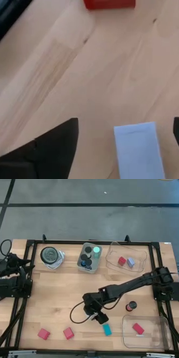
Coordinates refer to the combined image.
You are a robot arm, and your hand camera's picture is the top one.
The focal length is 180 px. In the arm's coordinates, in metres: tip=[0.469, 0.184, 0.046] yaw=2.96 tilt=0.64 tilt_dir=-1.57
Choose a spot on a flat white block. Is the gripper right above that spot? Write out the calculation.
Flat white block: at (140, 156)
Spot straight below the gripper: (130, 131)
Gap right in the image ≈ 0.008 m
Gap up in the image ≈ -0.020 m
Image right, in the arm's axes = (cos(yaw), sin(yaw)) = (cos(2.96), sin(2.96)) = (-0.984, 0.181)
Image up, in the arm's axes = (-sin(yaw), cos(yaw)) = (-0.181, -0.984)
Move = gap right · image right + gap up · image up = 0.008 · (-0.984, 0.181) + (-0.020) · (-0.181, -0.984) = (-0.004, 0.021) m
Goal = tip + move = (0.469, 0.184) + (-0.004, 0.021) = (0.465, 0.205) m
Length of the move = √((-0.004)² + 0.021²) = 0.021 m
Lined up (within 0.02 m)? 0.021 ≥ 0.02, so no
